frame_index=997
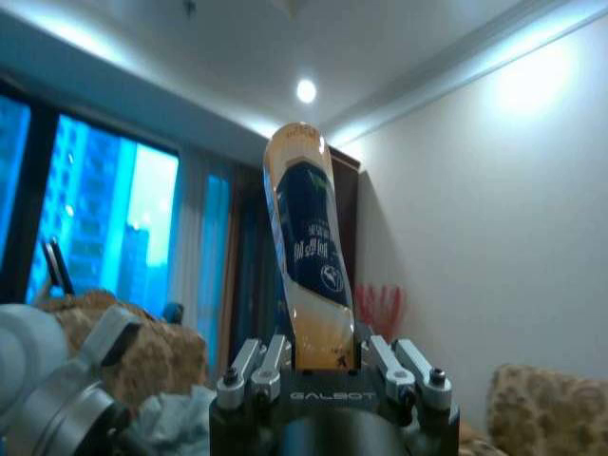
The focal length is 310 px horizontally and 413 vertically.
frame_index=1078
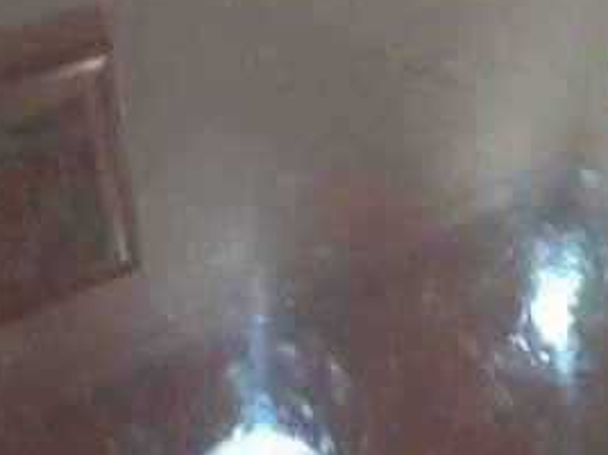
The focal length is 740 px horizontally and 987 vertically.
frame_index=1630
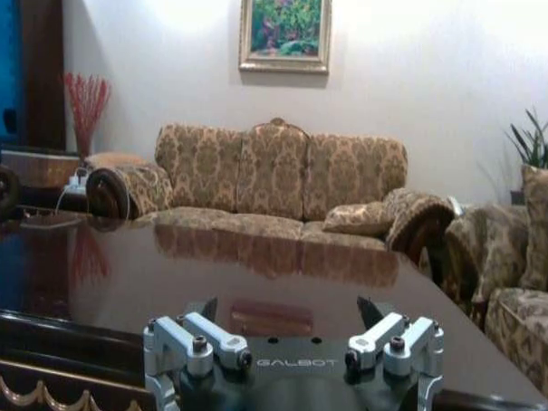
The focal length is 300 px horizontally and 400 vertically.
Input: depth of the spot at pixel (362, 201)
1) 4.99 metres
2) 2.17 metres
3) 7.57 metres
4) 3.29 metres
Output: 2
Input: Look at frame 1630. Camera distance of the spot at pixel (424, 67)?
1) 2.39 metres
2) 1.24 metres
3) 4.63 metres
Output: 1
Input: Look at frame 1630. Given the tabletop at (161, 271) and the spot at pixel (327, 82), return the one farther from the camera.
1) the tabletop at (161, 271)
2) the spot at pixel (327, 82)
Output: 2
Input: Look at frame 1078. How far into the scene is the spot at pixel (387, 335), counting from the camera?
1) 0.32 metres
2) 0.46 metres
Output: 1
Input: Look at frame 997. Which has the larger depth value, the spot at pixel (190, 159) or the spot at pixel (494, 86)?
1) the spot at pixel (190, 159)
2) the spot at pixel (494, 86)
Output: 1
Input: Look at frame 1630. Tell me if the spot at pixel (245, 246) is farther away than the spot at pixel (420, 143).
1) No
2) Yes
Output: 1
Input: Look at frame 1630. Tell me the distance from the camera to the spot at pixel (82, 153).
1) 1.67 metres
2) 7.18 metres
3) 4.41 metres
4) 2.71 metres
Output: 4
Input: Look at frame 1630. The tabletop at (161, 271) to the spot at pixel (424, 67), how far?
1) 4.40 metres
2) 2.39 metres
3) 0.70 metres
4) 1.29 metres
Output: 2
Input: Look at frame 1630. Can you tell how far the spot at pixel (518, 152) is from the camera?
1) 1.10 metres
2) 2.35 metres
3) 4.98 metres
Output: 2
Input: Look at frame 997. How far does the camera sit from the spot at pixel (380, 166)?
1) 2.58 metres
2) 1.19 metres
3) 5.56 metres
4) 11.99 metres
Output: 1
